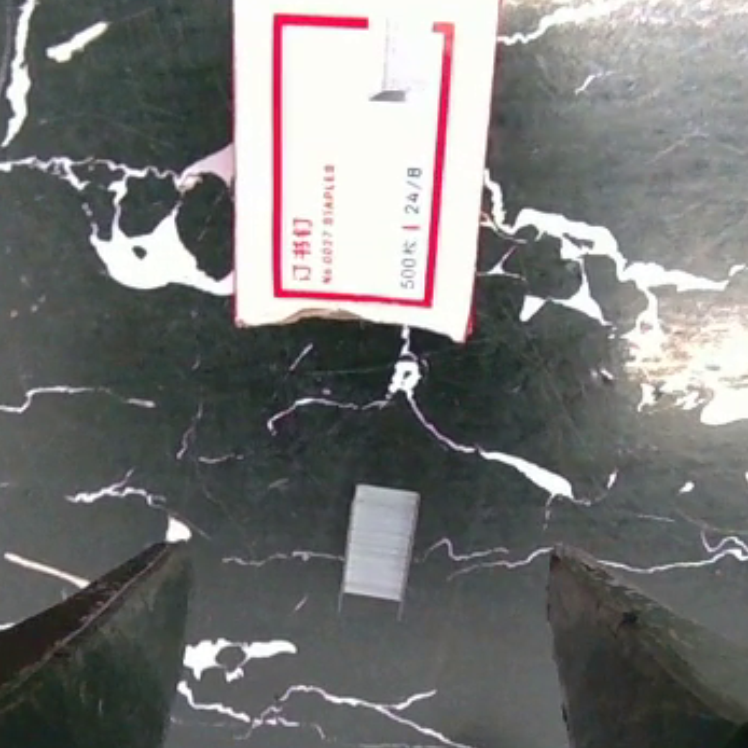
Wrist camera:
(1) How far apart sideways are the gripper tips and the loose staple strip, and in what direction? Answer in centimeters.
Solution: 0.2 cm to the right to line up with the loose staple strip.
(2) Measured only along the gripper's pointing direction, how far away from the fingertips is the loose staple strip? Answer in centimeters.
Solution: Approx. 1.5 cm.
